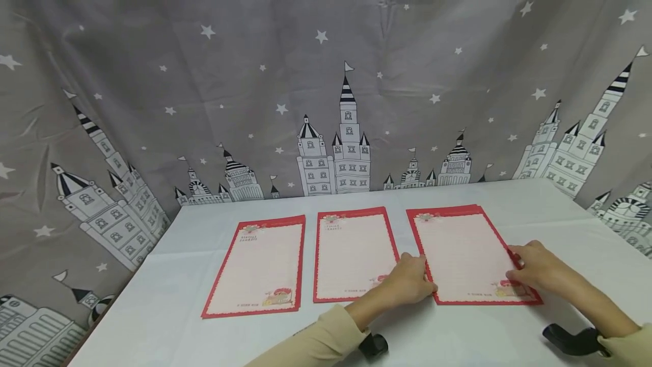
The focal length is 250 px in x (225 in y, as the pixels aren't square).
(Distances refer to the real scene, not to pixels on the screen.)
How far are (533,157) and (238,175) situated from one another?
2.545 feet

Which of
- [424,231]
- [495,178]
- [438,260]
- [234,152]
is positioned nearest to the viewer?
[438,260]

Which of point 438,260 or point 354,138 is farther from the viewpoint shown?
point 354,138

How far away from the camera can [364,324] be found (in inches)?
13.06

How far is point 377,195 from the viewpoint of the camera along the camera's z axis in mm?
670

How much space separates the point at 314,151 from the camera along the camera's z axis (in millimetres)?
616

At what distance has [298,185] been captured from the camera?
0.679 metres

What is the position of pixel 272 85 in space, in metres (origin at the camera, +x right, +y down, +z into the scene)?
(-0.137, -0.236, 0.529)

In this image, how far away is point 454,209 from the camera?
23.43 inches

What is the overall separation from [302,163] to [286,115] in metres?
0.135

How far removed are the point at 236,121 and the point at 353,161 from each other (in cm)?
30.0

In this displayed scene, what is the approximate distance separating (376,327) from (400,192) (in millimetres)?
373

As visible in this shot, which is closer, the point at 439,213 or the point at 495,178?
the point at 439,213

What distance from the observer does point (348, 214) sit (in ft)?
2.008

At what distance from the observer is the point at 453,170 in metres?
0.665

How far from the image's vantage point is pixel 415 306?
41.9 centimetres

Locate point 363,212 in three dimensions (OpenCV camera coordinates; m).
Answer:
(0.066, 0.081, 0.611)

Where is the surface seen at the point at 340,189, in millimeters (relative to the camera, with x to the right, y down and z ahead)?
(11, 19, 694)

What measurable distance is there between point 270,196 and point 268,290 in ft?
1.021

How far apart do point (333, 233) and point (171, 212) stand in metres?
0.455

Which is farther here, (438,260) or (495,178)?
(495,178)

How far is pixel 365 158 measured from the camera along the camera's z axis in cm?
62.7

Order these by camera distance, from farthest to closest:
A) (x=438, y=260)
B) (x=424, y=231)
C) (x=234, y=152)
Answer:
1. (x=234, y=152)
2. (x=424, y=231)
3. (x=438, y=260)
